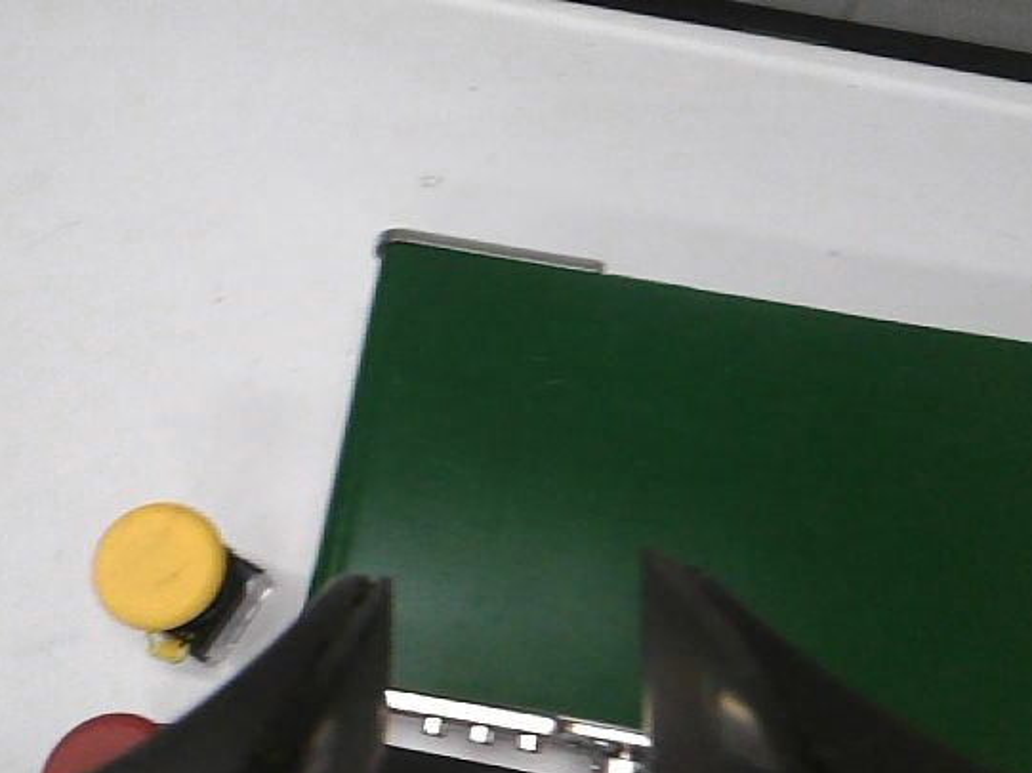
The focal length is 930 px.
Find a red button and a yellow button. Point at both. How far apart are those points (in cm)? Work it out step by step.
Red button: pixel (105, 735), depth ≈ 25.9 cm
Yellow button: pixel (161, 558), depth ≈ 27.8 cm
Difference in the image plane ≈ 4.6 cm
Depth difference = 27.8 - 25.9 = 1.9 cm
Total distance = sqrt(difference in the image plane^2 + depth difference^2) = sqrt(4.6^2 + 1.9^2) = 5.0 cm
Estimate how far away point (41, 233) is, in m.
0.400
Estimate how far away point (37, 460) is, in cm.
36.4
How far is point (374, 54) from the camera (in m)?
0.442
